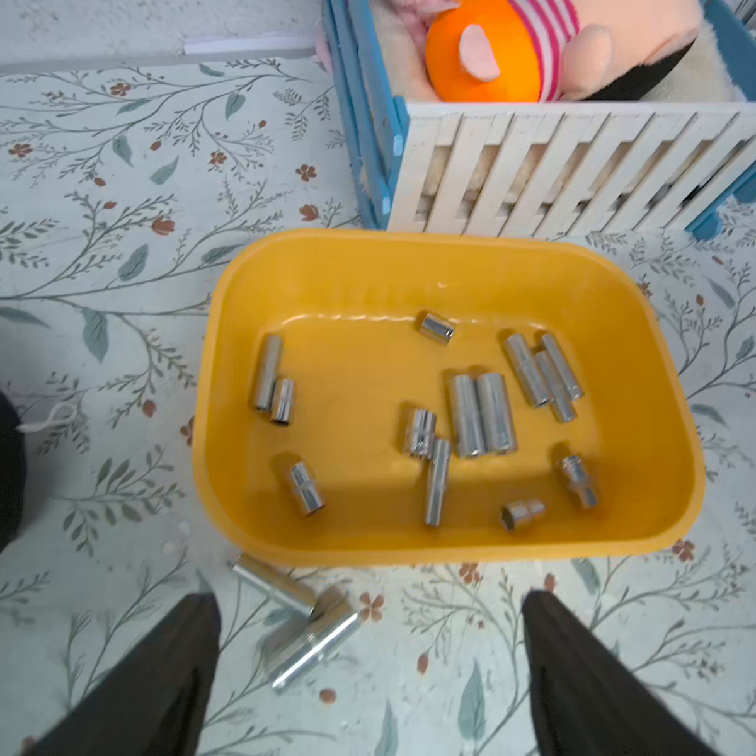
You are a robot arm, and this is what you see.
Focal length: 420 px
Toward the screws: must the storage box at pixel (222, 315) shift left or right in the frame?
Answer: Right.
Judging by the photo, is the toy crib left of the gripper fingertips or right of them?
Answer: Right.
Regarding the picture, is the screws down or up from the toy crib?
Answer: Down.
